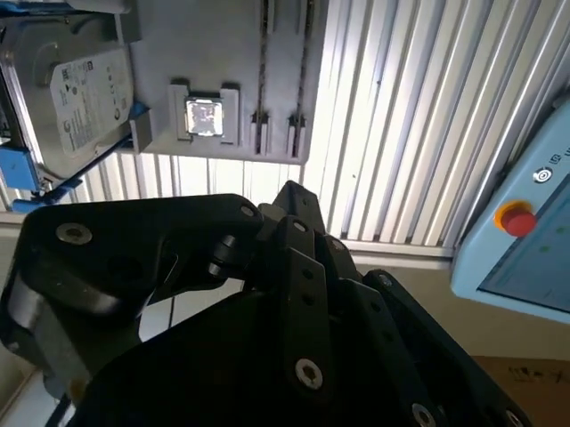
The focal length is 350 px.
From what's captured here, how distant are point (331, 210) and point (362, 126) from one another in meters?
0.102

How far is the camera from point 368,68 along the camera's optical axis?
32.4 cm

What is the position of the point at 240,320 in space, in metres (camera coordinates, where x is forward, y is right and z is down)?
(0.077, -0.010, 0.024)

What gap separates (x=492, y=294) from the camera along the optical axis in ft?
1.407

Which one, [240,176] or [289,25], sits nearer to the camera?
[289,25]

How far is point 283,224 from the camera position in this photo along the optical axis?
4.59 inches

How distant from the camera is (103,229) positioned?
0.257 feet

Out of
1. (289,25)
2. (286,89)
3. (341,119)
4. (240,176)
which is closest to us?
(289,25)

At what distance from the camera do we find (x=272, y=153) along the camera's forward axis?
361 millimetres

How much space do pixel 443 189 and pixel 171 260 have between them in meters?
0.365

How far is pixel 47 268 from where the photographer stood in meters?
0.066

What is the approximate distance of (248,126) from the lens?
1.131 feet

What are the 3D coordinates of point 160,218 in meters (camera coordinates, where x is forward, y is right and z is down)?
(0.092, -0.032, 0.001)

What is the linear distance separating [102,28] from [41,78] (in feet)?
0.278

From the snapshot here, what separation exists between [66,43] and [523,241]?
0.461 metres

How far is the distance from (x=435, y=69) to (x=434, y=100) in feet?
0.092

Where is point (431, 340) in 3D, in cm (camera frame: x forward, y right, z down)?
(9.5, 4.0, 3.5)

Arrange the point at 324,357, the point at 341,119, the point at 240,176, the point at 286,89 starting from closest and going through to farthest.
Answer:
the point at 324,357, the point at 286,89, the point at 341,119, the point at 240,176

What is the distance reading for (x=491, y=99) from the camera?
1.106 feet

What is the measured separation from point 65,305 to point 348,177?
341 mm

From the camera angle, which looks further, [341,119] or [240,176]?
[240,176]

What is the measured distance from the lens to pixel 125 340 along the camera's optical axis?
0.068m

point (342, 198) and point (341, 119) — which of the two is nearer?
point (341, 119)
